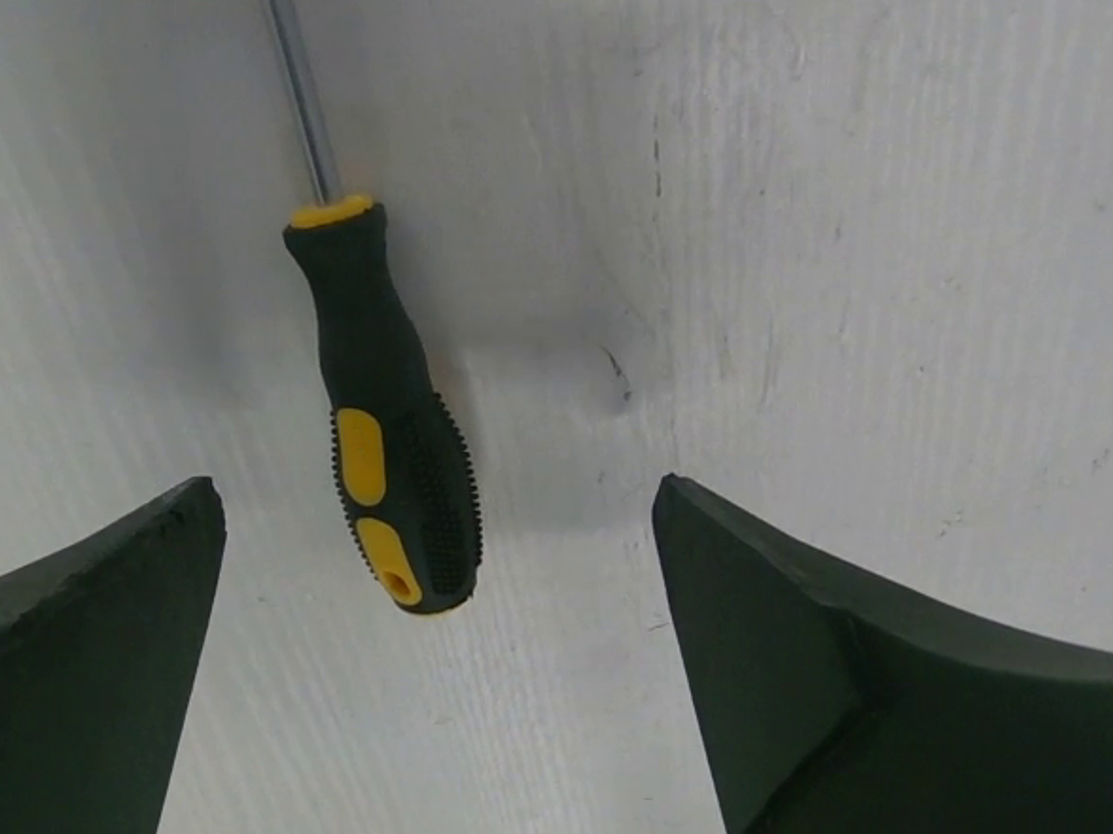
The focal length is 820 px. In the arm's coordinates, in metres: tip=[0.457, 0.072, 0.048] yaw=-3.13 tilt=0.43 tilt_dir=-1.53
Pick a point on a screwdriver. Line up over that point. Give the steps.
Screwdriver: pixel (404, 479)
Going straight down, the gripper lands at: (440, 482)
Gap right in the picture ≈ -0.007 m
Gap up in the picture ≈ 0.001 m
Picture right, in the arm's axes = (cos(yaw), sin(yaw)) = (cos(-3.13), sin(-3.13)) = (-1.000, -0.012)
Picture up, in the arm's axes = (-sin(yaw), cos(yaw)) = (0.012, -1.000)
Move = gap right * picture right + gap up * picture up = -0.007 * (-1.000, -0.012) + 0.001 * (0.012, -1.000) = (0.007, -0.001) m
New position = tip + move = (0.457, 0.072) + (0.007, -0.001) = (0.464, 0.071) m
Length of the move = sqrt(0.007^2 + (-0.001)^2) = 0.007 m
Lined up to begin with (within 0.02 m)? 0.007 < 0.02, so yes
